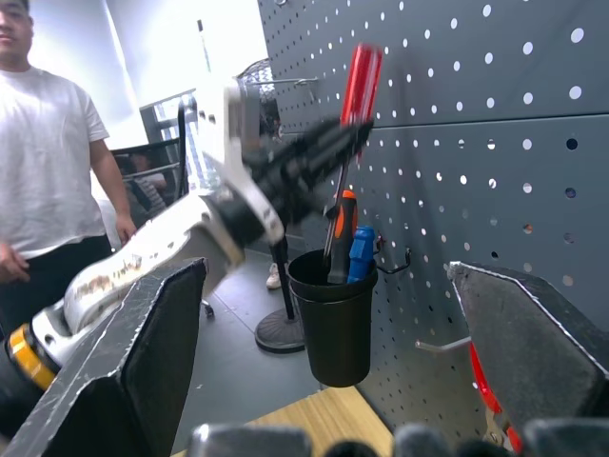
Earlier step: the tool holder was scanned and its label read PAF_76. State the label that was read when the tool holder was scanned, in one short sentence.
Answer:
The tool holder's label read PAF_76.
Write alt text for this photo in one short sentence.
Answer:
A robot arm reaches toward a red-handled tool above a black cup beside a grey wall panel.
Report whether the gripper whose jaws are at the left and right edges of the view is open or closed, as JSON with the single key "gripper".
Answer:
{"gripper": "open"}
Is the spot at (391,321) further back in the scene than the black cup seen at (333,319)?
Answer:
yes
Guess how far the white shirt seen at (48,162) is from the lens. Measure in cm. Number only.
Answer:
111.6
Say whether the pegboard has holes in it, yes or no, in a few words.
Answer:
Yes, it does.
